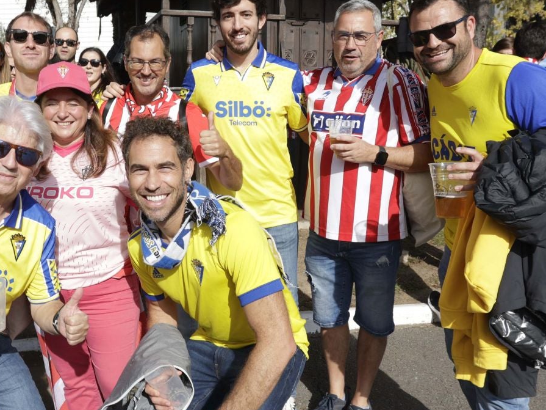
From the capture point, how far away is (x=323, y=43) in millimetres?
7010

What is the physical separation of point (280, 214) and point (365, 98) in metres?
0.76

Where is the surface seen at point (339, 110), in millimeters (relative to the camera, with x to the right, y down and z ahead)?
(342, -498, 3188)

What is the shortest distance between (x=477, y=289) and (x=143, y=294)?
1393 millimetres

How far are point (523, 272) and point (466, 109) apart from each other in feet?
2.42

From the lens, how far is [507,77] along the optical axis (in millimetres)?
2480

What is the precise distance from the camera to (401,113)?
3.16m

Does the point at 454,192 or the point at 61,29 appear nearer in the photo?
the point at 454,192

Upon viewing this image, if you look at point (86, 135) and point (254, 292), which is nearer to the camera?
point (254, 292)

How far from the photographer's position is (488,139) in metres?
2.55

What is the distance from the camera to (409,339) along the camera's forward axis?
4.64 m

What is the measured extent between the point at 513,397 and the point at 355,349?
212cm

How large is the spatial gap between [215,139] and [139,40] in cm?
75

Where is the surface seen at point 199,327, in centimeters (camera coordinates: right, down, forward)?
(-32, 52, 252)

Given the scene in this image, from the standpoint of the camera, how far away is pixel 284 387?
2.35 meters

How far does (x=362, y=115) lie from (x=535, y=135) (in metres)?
1.02

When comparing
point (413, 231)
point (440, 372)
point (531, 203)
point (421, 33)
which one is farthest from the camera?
point (440, 372)

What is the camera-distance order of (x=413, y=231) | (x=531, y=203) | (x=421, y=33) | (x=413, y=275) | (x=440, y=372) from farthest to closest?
(x=413, y=275)
(x=440, y=372)
(x=413, y=231)
(x=421, y=33)
(x=531, y=203)

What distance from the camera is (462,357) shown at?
2.58 meters

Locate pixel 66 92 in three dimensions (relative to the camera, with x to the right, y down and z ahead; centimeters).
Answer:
(-96, -52, 268)

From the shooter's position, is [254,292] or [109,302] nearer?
[254,292]

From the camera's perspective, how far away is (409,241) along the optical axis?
6626 millimetres

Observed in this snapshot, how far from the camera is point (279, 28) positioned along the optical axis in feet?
21.8
